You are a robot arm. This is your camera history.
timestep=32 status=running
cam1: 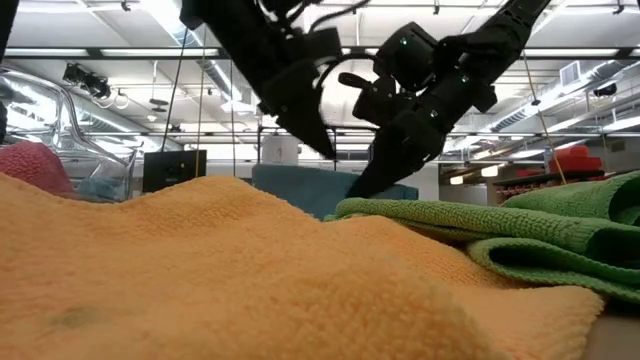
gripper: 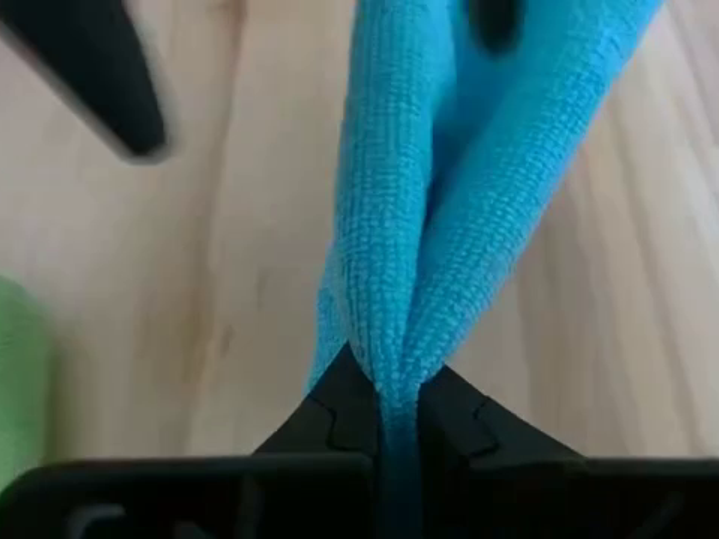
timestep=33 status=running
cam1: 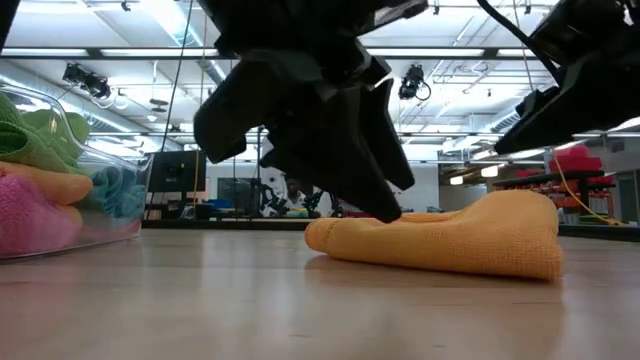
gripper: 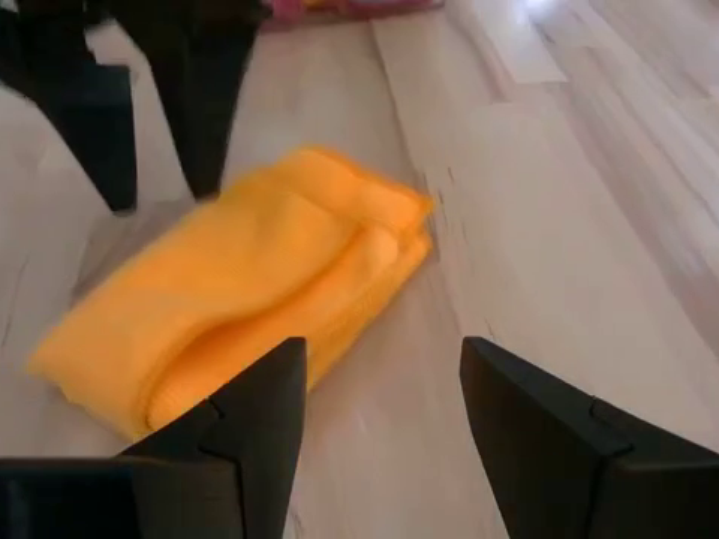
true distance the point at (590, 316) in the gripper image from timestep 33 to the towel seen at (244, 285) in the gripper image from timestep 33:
161 mm
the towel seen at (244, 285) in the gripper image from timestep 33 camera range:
204 mm
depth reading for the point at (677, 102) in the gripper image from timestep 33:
349 mm
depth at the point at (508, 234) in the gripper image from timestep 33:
265 mm
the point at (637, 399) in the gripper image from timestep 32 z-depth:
160 mm
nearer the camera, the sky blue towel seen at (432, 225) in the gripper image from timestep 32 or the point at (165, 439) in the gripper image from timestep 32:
the sky blue towel seen at (432, 225) in the gripper image from timestep 32
